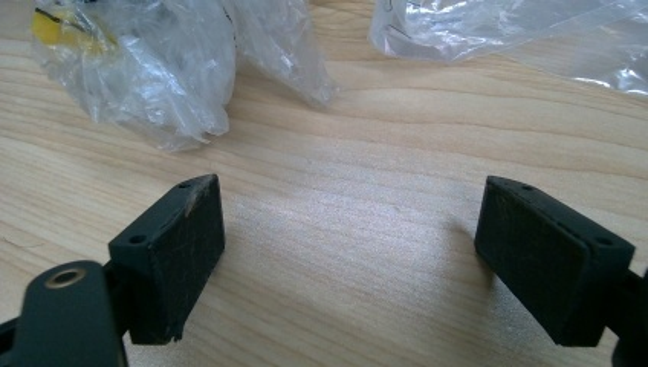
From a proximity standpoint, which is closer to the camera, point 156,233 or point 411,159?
point 156,233

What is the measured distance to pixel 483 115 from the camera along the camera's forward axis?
0.126 meters

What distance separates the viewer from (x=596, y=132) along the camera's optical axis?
0.404ft

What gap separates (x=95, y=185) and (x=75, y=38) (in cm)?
4.6

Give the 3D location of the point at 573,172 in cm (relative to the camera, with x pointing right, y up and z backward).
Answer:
(8.8, 0.4, -11.5)

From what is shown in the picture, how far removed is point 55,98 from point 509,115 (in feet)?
0.575

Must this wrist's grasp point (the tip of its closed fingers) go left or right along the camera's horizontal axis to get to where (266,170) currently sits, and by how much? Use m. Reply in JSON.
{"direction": "left", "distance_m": 0.028}

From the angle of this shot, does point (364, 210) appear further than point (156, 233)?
Yes

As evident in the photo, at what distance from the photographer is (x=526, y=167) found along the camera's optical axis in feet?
0.380

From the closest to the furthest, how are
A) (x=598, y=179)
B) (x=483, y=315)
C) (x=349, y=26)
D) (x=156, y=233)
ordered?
(x=156, y=233) → (x=483, y=315) → (x=598, y=179) → (x=349, y=26)

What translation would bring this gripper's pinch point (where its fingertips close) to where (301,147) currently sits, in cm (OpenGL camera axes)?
(-1.6, 1.9, -0.6)

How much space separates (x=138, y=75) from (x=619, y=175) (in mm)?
159

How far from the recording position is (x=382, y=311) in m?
0.094

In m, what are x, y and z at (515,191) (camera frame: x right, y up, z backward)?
(0.045, -0.002, -0.077)

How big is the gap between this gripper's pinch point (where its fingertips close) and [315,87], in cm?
4.1

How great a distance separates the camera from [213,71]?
96mm

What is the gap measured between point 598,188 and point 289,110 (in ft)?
0.365

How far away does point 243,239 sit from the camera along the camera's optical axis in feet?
0.338

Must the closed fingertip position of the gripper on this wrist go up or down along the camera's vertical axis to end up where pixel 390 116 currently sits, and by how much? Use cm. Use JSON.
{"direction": "up", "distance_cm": 3.1}

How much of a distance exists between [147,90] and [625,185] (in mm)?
157

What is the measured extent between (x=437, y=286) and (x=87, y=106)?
0.373 ft

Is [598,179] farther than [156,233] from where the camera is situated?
Yes

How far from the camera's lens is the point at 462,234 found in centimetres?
10.4

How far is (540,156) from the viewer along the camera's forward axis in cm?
11.8

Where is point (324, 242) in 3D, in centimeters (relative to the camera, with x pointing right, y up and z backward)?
(0.0, -1.8, -10.3)

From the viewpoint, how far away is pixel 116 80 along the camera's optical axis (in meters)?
0.094

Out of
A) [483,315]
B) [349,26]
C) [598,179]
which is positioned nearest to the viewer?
[483,315]
